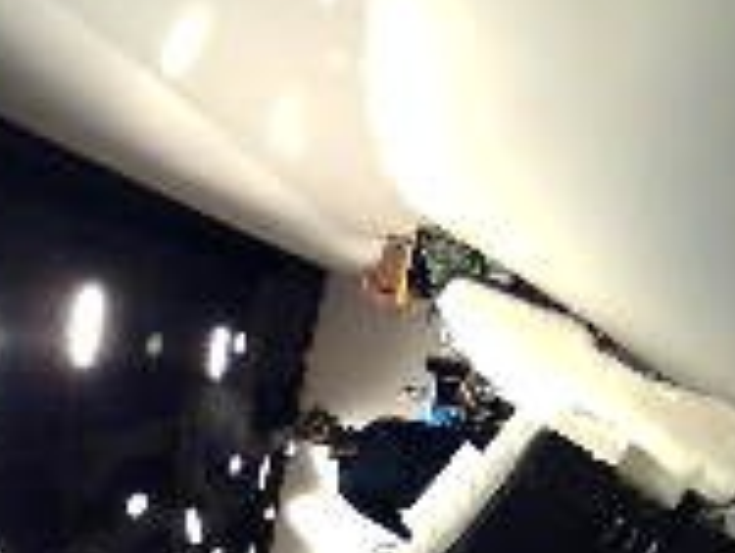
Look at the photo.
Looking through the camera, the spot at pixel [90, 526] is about 259.0 cm away.
